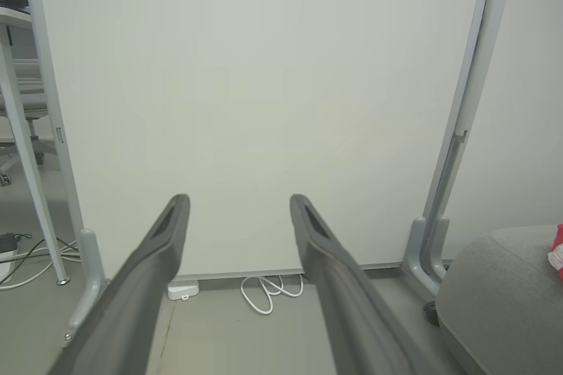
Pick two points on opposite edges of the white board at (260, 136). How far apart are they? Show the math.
Physical span ≈ 95.6 cm
Edges: (67, 136), (442, 136)
Span in the image = 442 - 67 = 375 px
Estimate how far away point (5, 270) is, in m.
0.861
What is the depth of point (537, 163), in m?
0.765
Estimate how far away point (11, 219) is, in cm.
125.2
